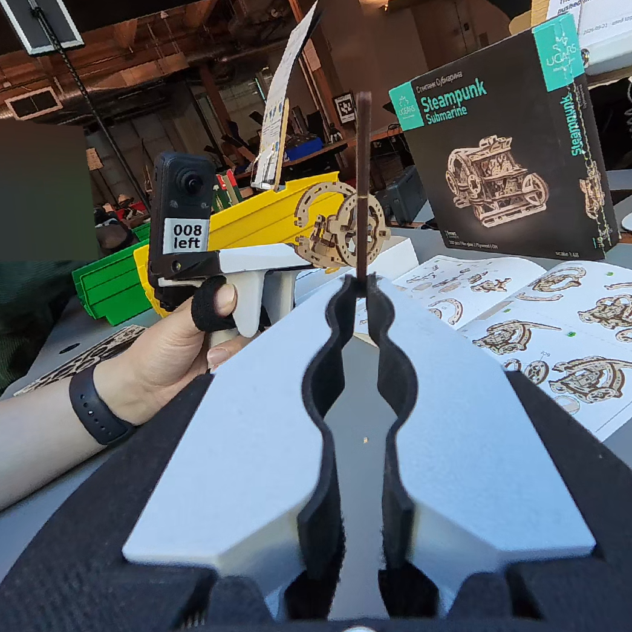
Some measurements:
Q: Can you tell me whether the dark model box located at (x=503, y=155) or pixel (x=213, y=439) is closer to the camera?
A: pixel (x=213, y=439)
Q: Can you tell me whether pixel (x=182, y=0) or pixel (x=404, y=605) is closer to the camera?
A: pixel (x=404, y=605)
Q: Can you tell me whether pixel (x=215, y=453) or pixel (x=579, y=605) is closer to the camera?
A: pixel (x=579, y=605)
Q: What's the depth of pixel (x=533, y=497) in this frame? (Unit: millimetres)
A: approx. 68 mm
Q: Report the point-to-point distance between the dark model box located at (x=503, y=155) and pixel (x=213, y=439). (Unit: millimetres)
A: approx. 371 mm
Q: what is distance of pixel (x=45, y=538) to the camera
(Unit: millimetres)
A: approx. 70 mm
Q: how far between pixel (x=215, y=453) and pixel (x=45, y=538)
(Unit: millimetres)
A: approx. 24 mm
